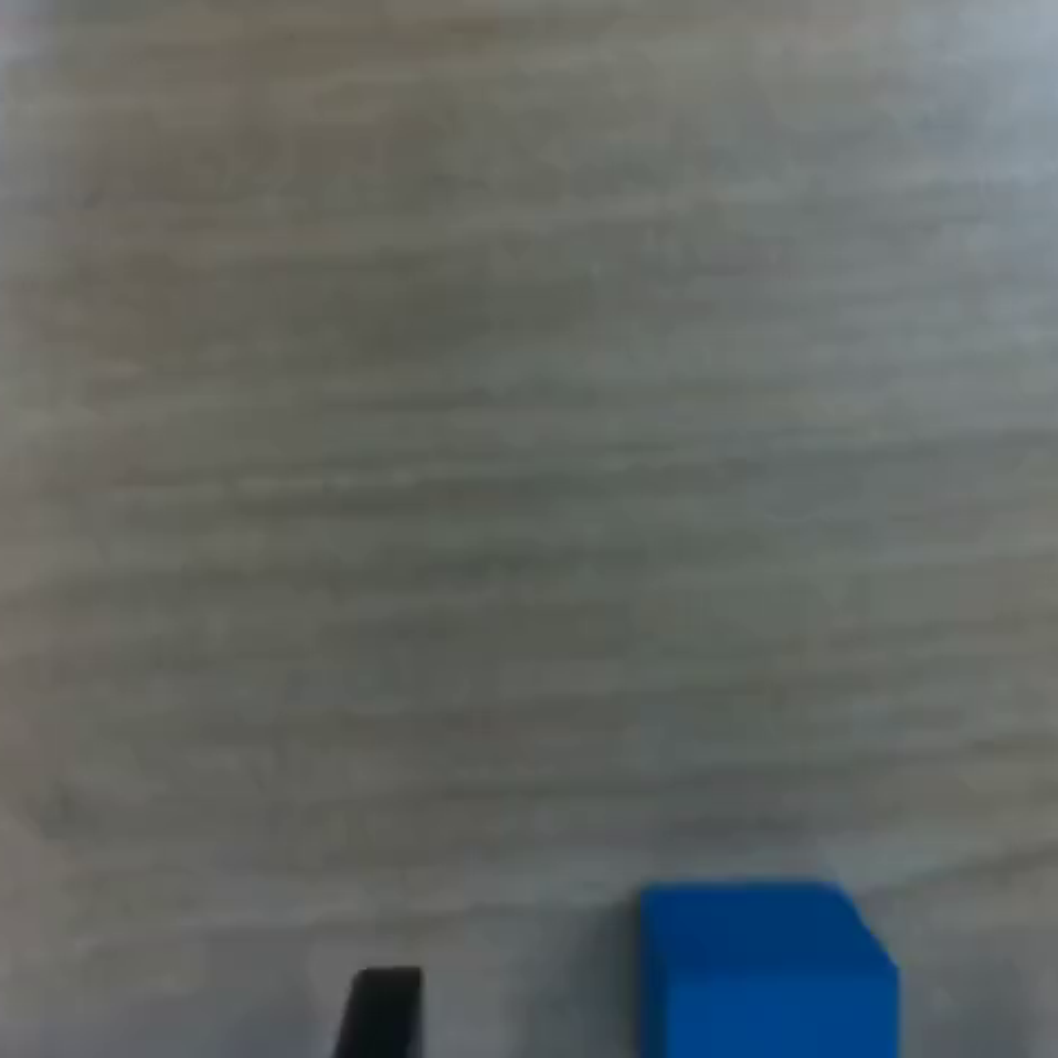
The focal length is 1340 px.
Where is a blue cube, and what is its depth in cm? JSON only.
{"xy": [758, 970], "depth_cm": 14.5}
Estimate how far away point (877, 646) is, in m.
0.17
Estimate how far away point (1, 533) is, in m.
0.16
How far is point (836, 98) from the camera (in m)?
0.16
